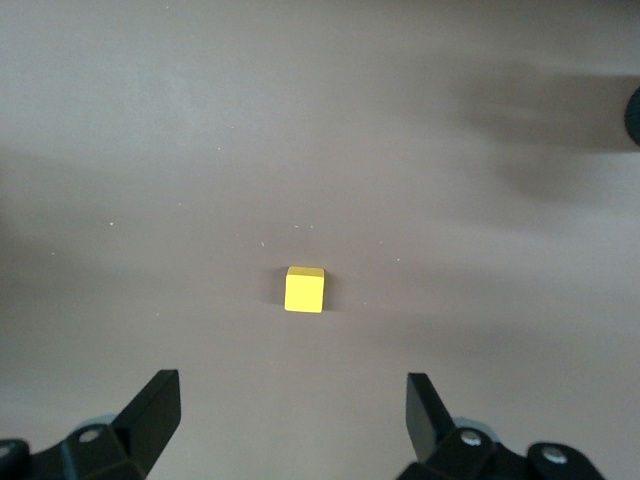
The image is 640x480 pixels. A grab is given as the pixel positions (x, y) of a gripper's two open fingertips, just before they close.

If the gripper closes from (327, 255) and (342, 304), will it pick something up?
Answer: No

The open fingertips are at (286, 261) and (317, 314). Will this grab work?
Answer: Yes

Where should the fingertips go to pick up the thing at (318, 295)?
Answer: [[280, 284], [330, 289]]

